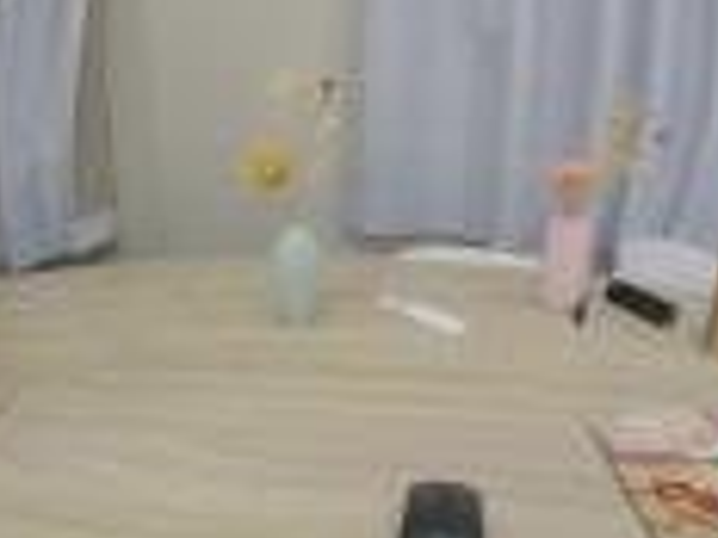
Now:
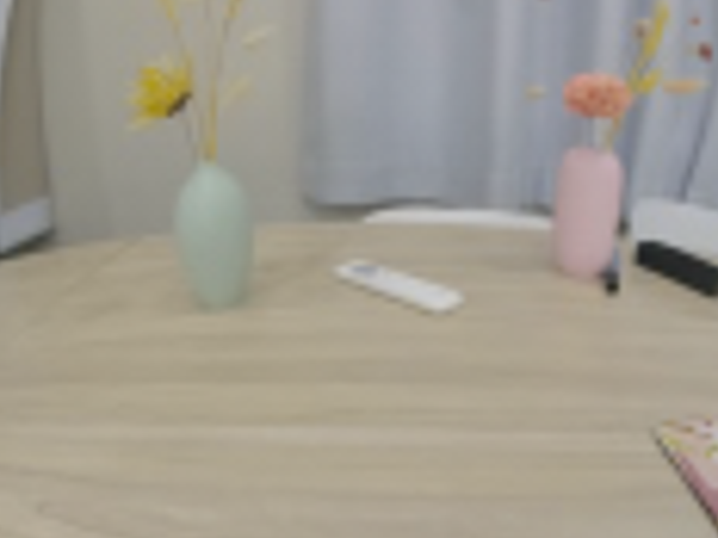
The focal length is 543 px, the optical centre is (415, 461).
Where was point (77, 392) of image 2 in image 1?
[205, 376]
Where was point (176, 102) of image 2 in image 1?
[276, 176]
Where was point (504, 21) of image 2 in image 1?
[516, 85]
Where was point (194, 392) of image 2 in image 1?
[294, 381]
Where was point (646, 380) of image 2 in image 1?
[588, 385]
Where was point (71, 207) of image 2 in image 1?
[135, 220]
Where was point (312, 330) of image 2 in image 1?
[367, 345]
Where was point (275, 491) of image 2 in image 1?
[354, 438]
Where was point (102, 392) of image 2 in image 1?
[225, 377]
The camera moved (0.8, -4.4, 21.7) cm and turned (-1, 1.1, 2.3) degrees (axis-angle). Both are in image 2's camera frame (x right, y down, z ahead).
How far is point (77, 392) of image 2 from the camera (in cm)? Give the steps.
In image 1: (205, 376)
Lens distortion: too large to triangulate
Estimated depth ~ 35.8 cm
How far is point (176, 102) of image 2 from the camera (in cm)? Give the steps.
In image 1: (276, 176)
Lens distortion: too large to triangulate
Estimated depth ~ 34.2 cm
